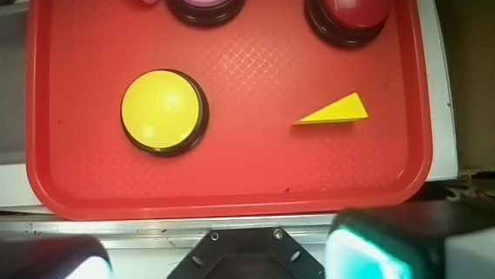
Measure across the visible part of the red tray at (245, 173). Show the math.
Physical size ≈ 41.0 cm
Edge pixels: (27, 80), (425, 80)
Size in the image = 425 − 27 = 398 px
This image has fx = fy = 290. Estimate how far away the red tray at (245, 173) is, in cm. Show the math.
Distance from the camera = focal length × physical size / size in the image = 290 × 41.0 / 398 = 29.9 cm
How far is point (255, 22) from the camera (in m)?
0.298
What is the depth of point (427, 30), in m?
0.306
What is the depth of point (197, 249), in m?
0.271
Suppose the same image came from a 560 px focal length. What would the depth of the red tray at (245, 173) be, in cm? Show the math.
Distance from the camera = focal length × physical size / size in the image = 560 × 41.0 / 398 = 57.7 cm
